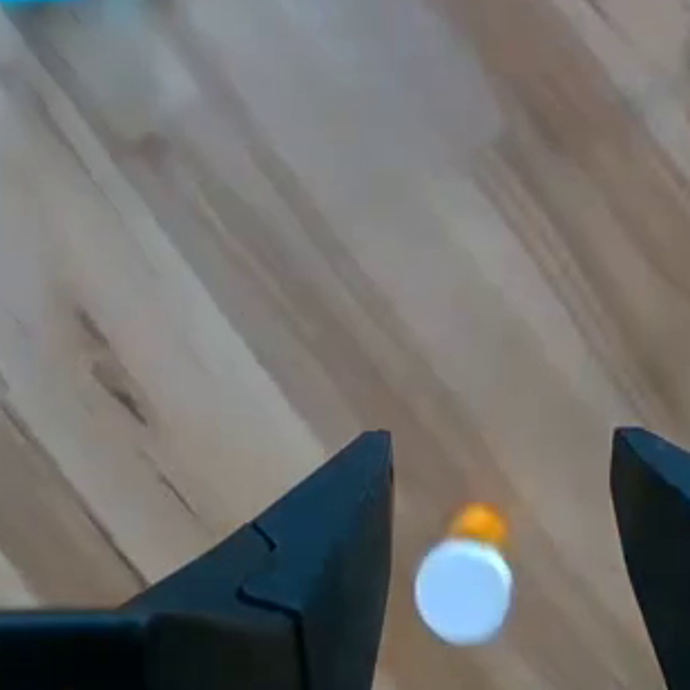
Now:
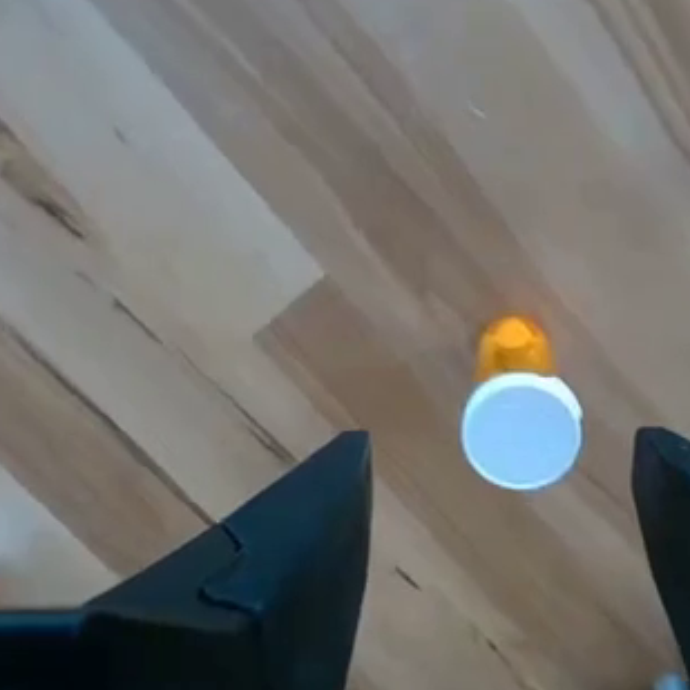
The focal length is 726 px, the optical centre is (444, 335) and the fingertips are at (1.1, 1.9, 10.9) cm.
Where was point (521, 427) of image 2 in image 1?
[464, 588]
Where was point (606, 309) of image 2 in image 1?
[555, 504]
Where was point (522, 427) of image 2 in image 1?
[465, 588]
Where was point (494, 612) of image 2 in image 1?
out of view
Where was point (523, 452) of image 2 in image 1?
[462, 606]
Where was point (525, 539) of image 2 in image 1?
[469, 689]
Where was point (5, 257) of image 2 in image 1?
[83, 435]
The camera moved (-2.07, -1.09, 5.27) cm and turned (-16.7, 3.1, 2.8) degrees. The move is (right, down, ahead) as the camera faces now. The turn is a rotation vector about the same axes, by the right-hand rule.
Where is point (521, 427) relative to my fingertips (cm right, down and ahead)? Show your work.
In image 1: (464, 588)
Lens distortion: small
With the camera's turn undone = (464, 588) rotated by (16.7, -3.1, -2.8) degrees = (431, 367)
Disparity in x = 431 - 521 = -90 px
Pixels from centre = 431 - 444 = -13 px
Depth = (focal length * move right - pixels from centre * move ahead) / disparity = (726 * (-2.07) - (-13) * 5.27) / (-90) = (-1502.82 - (-68.51)) / (-90) = -1434.31 / (-90) = 15.9 cm
Right of the camera = (x - centre x) * depth / focal length = (521 - 444) * 15.9 / 726 = 1.7 cm
Down from the camera = (y - centre y) * depth / focal length = (427 - 335) * 15.9 / 726 = 2.0 cm
From the fingertips = (right, down, depth) - fingertips = (1.7, 2.0, 15.9) - (1.1, 1.9, 10.9) = (0.6, 0.1, 5.0) cm
Between the fingers? no
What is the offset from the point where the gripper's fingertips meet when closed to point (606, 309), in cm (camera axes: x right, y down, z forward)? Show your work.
In image 1: (555, 504)
Lens distortion: small
With the camera's turn undone = (555, 504) rotated by (16.7, -3.1, -2.8) degrees = (516, 285)
Disparity in x = 516 - 606 = -90 px
Pixels from centre = 516 - 444 = 72 px
Depth = (focal length * move right - pixels from centre * move ahead) / disparity = (726 * (-2.07) - 72 * 5.27) / (-90) = (-1502.82 - 379.44) / (-90) = -1882.26 / (-90) = 20.9 cm
Right of the camera = (x - centre x) * depth / focal length = (606 - 444) * 20.9 / 726 = 4.7 cm
Down from the camera = (y - centre y) * depth / focal length = (309 - 335) * 20.9 / 726 = -0.7 cm
From the fingertips = (right, down, depth) - fingertips = (4.7, -0.7, 20.9) - (1.1, 1.9, 10.9) = (3.6, -2.6, 10.0) cm
Between the fingers? no
